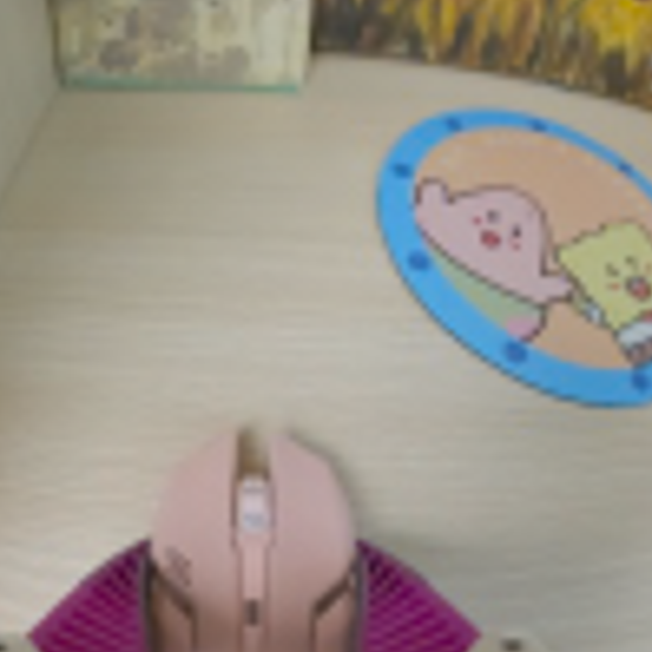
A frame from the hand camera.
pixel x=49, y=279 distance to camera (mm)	251
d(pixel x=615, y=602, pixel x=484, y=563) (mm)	64
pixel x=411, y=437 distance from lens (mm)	226
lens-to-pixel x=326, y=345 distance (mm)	246
